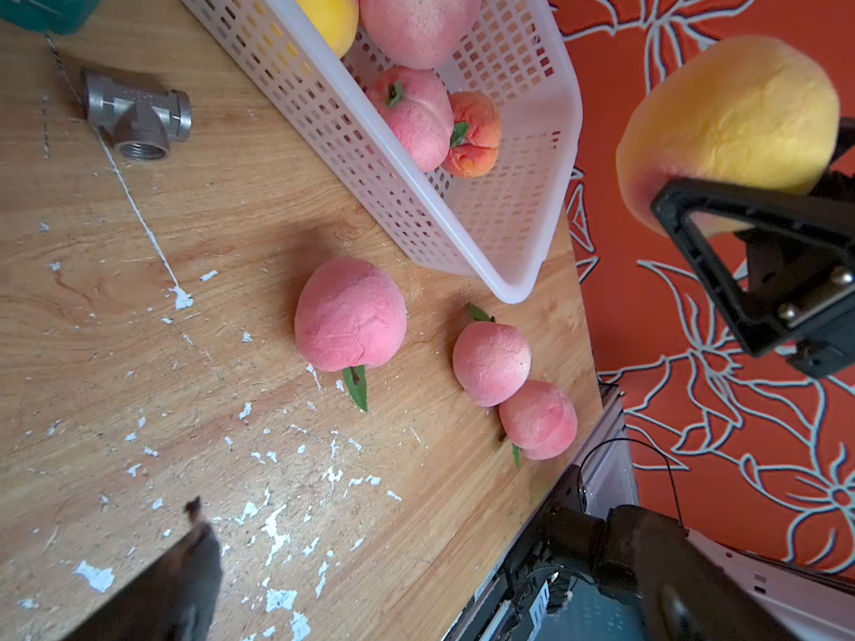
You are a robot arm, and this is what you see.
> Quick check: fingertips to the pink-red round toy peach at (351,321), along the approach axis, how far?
0.155 metres
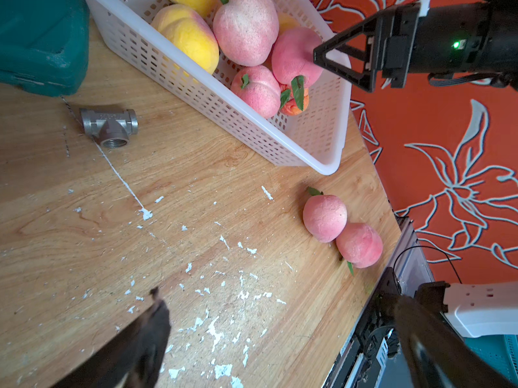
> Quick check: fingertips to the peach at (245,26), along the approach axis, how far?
0.229 metres
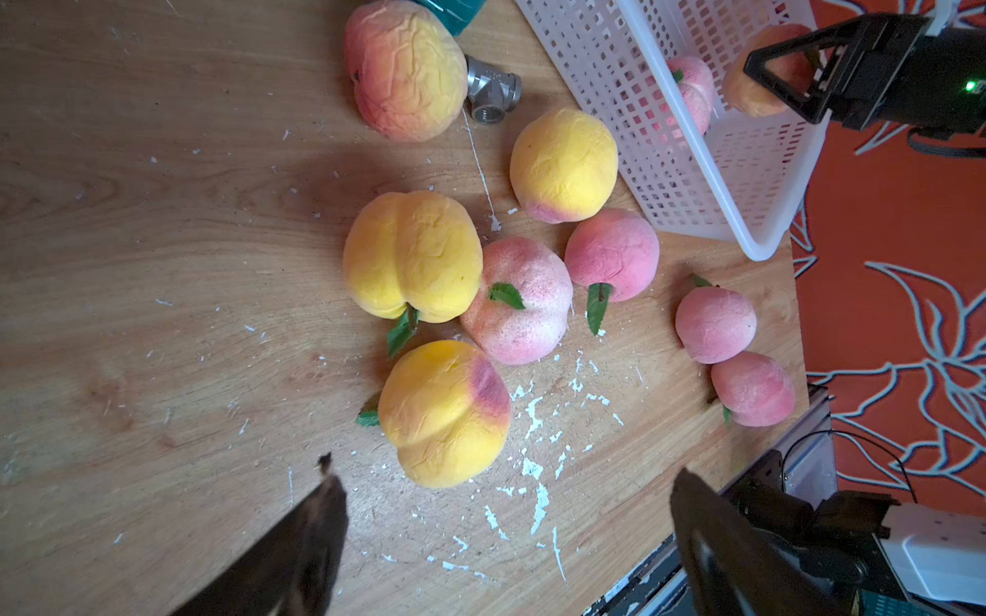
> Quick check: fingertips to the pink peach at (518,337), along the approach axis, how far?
0.116 metres
